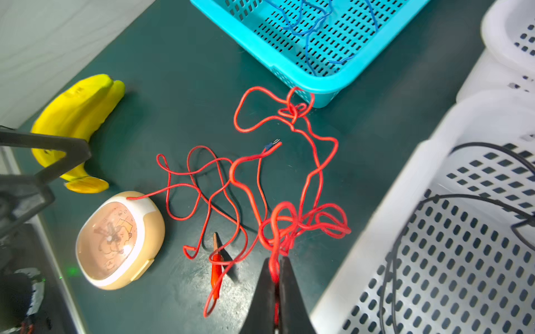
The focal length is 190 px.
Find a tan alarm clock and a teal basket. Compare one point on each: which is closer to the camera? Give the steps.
Tan alarm clock: at (119, 240), depth ≈ 23.6 cm
Teal basket: at (249, 20), depth ≈ 31.4 cm
Depths: 23.6 < 31.4
Answer: tan alarm clock
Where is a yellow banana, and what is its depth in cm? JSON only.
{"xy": [73, 116], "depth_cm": 28.0}
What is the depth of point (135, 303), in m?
0.242
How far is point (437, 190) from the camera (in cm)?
20.9
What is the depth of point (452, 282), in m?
0.186
